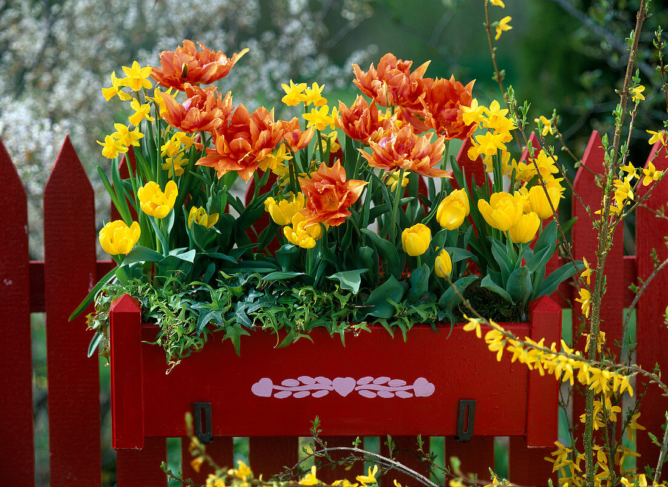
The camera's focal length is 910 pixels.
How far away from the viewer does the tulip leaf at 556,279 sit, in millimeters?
Approximately 1029mm
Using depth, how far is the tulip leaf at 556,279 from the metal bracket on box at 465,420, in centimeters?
Approximately 19cm
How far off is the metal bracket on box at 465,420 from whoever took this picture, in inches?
Approximately 40in
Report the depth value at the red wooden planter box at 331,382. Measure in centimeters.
Approximately 102cm
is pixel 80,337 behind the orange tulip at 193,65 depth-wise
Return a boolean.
True
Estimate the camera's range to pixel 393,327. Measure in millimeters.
Approximately 1000mm
